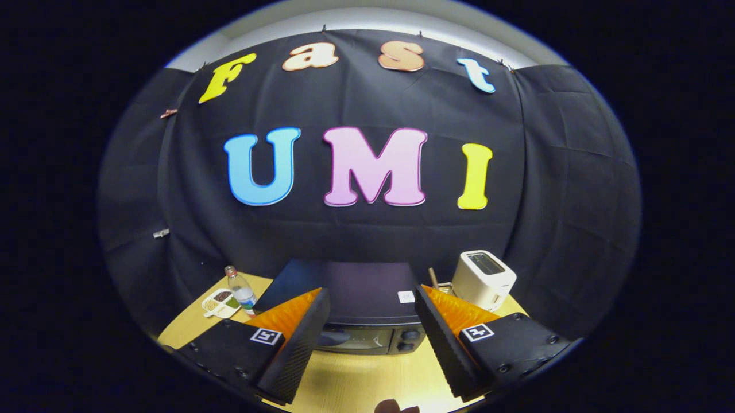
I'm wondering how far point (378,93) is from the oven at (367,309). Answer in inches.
28.9in.
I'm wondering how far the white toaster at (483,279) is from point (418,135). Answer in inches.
22.2in.
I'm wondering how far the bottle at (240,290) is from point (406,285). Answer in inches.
16.1in.
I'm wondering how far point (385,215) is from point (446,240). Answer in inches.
11.1in.
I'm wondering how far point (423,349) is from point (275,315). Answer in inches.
16.5in.
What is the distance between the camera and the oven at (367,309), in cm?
28.4cm.
